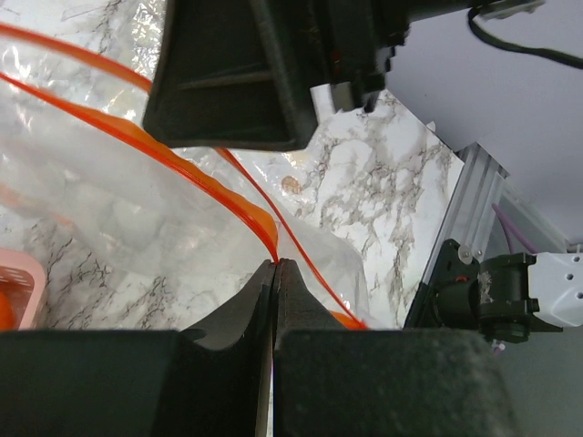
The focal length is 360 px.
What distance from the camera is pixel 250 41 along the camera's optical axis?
11.0 centimetres

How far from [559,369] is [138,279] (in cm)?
62.2

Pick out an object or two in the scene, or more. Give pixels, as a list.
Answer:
- orange-red zipper (195,171)

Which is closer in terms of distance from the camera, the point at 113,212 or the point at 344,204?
the point at 113,212

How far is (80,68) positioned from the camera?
36.0cm

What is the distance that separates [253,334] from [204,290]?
29.6cm

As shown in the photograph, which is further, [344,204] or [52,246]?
[344,204]

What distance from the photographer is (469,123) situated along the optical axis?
0.59 metres

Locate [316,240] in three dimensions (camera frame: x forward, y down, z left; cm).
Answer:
(42.9, 2.1, -2.6)

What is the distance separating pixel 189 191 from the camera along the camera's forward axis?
376mm

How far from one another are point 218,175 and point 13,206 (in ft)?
0.61

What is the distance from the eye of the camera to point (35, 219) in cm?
30.7

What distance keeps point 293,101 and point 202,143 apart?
0.161ft

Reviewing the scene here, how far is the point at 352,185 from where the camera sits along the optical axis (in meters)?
0.48

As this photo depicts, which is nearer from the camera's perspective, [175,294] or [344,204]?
[175,294]

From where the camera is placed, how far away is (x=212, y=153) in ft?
1.31

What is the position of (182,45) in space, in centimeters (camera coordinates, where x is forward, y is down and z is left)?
(12.0, -6.0, 3.8)

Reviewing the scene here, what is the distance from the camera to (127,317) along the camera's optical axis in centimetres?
31.9
